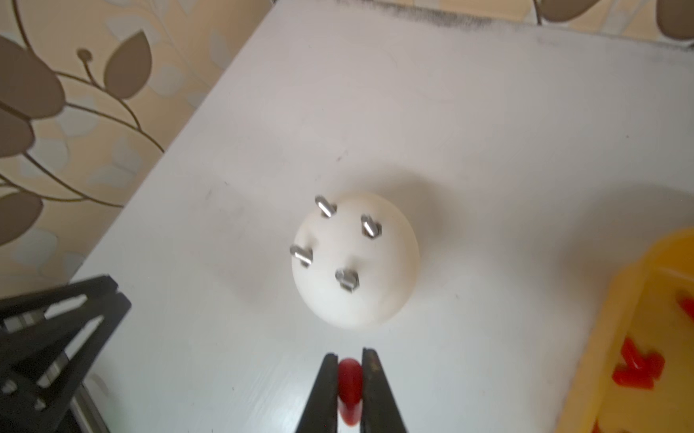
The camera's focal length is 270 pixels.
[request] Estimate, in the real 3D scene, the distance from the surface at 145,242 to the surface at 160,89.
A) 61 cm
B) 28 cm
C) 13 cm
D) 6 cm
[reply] B
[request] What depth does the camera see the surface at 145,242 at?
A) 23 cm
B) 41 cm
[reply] B
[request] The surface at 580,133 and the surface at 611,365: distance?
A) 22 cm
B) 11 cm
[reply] A
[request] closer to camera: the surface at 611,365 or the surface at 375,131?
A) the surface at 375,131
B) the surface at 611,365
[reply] B
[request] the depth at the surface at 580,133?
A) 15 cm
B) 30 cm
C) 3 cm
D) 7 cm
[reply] B
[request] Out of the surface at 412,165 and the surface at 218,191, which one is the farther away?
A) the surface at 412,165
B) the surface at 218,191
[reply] B
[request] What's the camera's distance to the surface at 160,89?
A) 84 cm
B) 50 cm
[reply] B
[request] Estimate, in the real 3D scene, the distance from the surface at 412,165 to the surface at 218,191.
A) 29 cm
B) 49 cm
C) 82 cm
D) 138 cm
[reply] A
